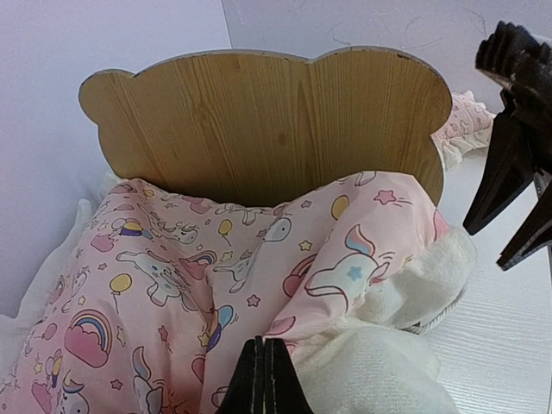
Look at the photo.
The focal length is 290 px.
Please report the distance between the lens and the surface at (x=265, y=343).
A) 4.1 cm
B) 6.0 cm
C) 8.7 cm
C)
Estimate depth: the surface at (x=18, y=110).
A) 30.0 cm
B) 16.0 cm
A)
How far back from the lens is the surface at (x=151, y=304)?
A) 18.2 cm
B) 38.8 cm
A)
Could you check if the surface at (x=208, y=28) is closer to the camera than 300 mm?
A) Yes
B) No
B)
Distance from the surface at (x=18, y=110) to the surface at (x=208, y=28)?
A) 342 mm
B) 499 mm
B)
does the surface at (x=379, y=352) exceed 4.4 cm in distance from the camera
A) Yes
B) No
A)
